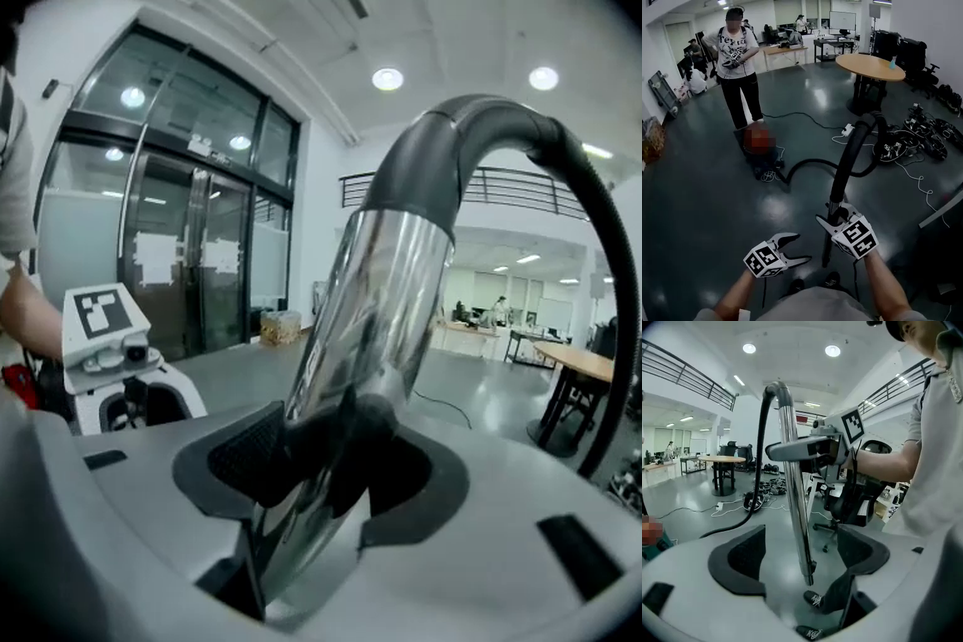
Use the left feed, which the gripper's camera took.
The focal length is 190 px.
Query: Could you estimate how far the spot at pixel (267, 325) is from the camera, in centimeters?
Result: It's roughly 300.5 cm from the lens.
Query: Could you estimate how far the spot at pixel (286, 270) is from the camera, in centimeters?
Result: It's roughly 356.5 cm from the lens.
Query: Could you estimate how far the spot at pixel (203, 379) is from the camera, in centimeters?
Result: It's roughly 182.0 cm from the lens.
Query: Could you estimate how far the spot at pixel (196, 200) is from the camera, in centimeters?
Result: It's roughly 184.9 cm from the lens.
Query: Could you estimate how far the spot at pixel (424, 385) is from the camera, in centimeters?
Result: It's roughly 201.7 cm from the lens.
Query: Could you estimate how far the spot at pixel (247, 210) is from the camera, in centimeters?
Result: It's roughly 252.7 cm from the lens.
